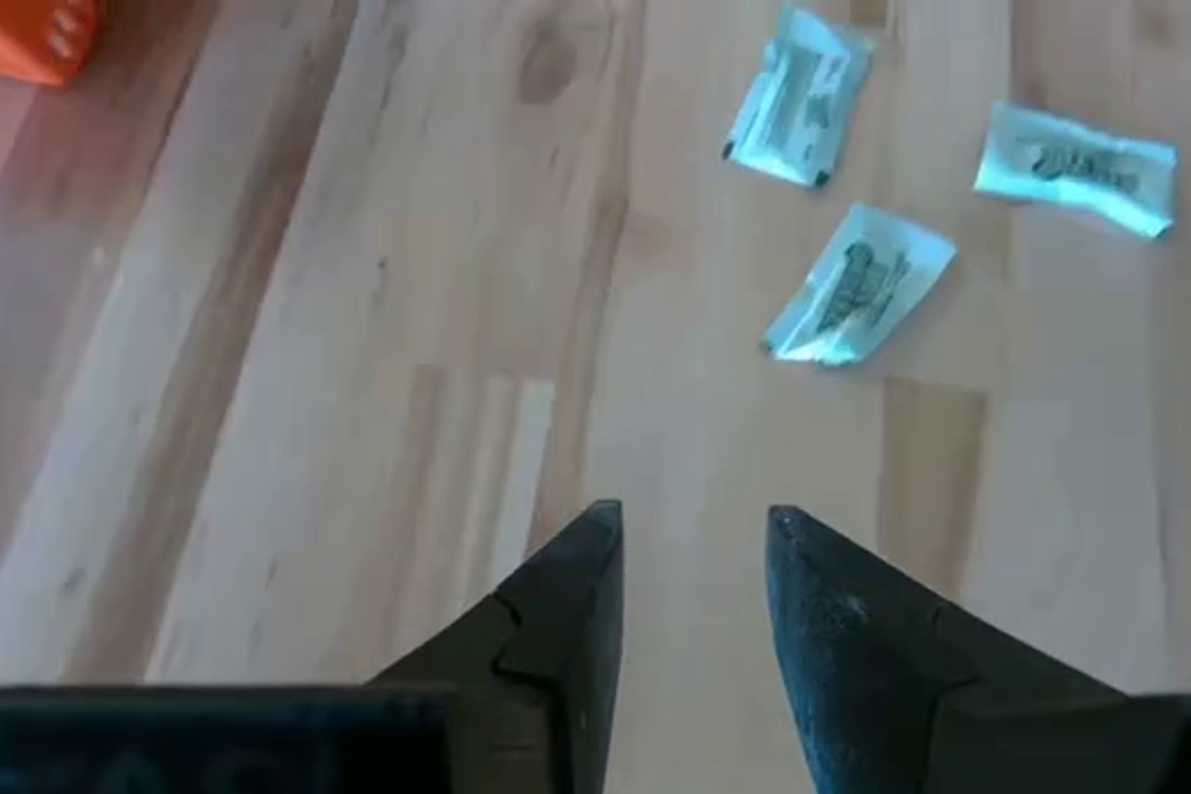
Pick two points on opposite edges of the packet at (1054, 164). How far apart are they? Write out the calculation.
Actual size ≈ 6.2 cm
Edge pixels: (986, 146), (1170, 195)
Apparent size = √((1170 − 986)² + (195 − 146)²) = 190 px
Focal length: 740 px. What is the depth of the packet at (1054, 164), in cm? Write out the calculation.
Depth = focal length × actual size ÷ apparent size = 740 × 6.2 ÷ 190 = 24.1 cm
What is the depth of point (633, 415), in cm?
21.0
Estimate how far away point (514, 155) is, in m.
0.231
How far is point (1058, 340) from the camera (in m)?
0.226
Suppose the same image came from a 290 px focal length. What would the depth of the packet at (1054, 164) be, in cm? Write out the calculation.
Depth = focal length × actual size ÷ apparent size = 290 × 6.2 ÷ 190 = 9.5 cm
